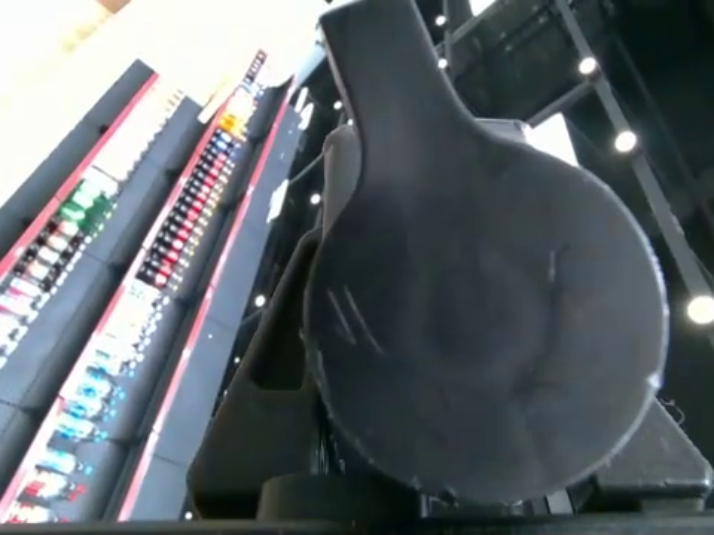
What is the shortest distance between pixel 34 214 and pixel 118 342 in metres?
0.69

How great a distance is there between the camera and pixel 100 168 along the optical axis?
2.50m

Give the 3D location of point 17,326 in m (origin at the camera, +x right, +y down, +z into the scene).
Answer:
(-1.421, 0.246, 2.046)

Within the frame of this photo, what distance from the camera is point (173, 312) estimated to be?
267.0 centimetres

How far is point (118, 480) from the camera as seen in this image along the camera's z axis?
2.23 metres

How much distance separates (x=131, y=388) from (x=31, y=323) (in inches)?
21.33

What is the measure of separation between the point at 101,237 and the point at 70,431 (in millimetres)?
924

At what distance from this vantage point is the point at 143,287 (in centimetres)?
255.1

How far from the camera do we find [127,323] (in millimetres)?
2438

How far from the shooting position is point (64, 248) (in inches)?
89.35

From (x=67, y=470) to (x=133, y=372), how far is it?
50.0 centimetres

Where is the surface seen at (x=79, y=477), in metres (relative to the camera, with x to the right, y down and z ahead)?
(-1.191, 0.905, 2.097)

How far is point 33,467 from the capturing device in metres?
1.97

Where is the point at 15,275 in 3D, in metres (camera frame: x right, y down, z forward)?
(-1.447, 0.035, 2.074)

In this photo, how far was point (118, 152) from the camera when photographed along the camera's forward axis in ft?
8.53

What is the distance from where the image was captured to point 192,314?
2.74 m
